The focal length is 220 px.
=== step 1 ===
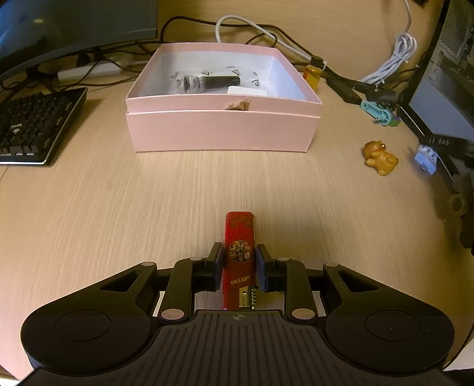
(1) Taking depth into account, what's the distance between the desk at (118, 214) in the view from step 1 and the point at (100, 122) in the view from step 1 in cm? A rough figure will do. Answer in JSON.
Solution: {"answer_cm": 16}
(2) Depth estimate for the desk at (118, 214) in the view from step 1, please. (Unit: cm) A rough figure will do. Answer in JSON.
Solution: {"answer_cm": 18}
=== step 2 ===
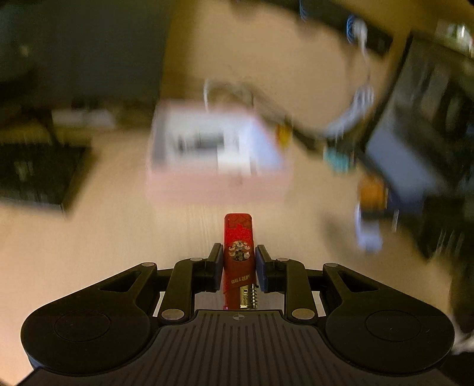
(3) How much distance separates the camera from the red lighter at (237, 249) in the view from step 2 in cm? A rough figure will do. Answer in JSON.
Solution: {"answer_cm": 15}
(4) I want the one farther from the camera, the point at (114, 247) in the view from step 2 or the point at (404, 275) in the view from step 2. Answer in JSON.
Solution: {"answer": "point at (404, 275) in the view from step 2"}
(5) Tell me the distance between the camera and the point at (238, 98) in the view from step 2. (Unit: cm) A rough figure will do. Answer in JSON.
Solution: {"answer_cm": 50}
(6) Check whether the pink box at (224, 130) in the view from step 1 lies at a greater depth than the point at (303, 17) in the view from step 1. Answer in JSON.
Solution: {"answer": false}
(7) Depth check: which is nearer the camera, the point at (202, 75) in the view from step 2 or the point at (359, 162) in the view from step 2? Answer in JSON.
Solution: {"answer": "point at (202, 75) in the view from step 2"}
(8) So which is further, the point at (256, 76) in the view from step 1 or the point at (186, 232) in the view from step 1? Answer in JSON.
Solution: {"answer": "point at (256, 76) in the view from step 1"}
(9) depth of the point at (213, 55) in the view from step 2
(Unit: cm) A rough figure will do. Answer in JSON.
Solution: {"answer_cm": 42}
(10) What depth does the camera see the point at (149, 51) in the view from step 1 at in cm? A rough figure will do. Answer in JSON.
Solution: {"answer_cm": 38}
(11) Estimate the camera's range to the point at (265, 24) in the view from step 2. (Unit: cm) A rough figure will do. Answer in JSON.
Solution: {"answer_cm": 38}
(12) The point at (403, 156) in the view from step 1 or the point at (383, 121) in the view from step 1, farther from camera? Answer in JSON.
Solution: {"answer": "point at (383, 121) in the view from step 1"}
